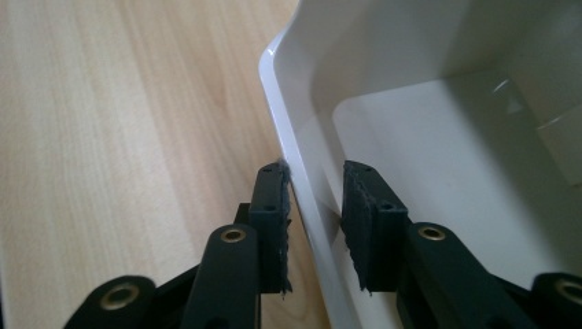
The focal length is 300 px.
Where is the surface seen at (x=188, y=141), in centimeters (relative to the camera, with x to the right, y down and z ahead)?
(-5.5, -1.2, 16.3)

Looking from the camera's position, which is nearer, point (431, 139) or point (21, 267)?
point (21, 267)

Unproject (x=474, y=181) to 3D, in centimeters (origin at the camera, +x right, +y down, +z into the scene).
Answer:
(10.8, 1.0, 17.5)

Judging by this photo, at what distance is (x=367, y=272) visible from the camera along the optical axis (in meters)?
0.076

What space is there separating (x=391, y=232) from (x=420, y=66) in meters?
0.137

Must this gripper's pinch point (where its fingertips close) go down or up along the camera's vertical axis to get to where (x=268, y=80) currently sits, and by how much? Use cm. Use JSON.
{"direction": "up", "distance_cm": 4.0}

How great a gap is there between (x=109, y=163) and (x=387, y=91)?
0.167 meters

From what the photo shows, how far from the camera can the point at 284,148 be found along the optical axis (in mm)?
105

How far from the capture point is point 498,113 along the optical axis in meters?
0.187

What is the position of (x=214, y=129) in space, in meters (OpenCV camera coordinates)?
(-0.042, -0.019, 0.166)

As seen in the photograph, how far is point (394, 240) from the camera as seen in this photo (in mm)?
73

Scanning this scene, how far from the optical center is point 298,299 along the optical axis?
0.461ft

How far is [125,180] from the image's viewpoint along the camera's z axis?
15.3cm

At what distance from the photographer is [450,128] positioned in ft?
0.603

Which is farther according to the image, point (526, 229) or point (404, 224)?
point (526, 229)

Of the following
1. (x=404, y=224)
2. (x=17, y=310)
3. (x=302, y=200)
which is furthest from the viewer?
(x=17, y=310)

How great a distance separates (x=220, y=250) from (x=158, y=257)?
0.095 metres

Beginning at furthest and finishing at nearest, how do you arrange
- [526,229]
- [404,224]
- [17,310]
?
[526,229], [17,310], [404,224]

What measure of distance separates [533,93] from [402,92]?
0.261 feet

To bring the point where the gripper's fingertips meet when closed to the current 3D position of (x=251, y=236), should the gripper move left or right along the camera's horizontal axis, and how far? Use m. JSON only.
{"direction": "left", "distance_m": 0.018}

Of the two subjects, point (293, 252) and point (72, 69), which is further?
point (72, 69)

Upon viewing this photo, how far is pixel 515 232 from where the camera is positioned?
0.168 meters

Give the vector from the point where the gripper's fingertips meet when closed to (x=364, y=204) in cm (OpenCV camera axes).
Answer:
(1.1, 0.4, -3.3)

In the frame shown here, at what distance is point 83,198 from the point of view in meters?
0.148

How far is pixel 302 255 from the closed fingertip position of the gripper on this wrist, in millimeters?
53

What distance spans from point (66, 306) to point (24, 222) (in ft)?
0.152

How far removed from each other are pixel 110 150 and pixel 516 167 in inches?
9.15
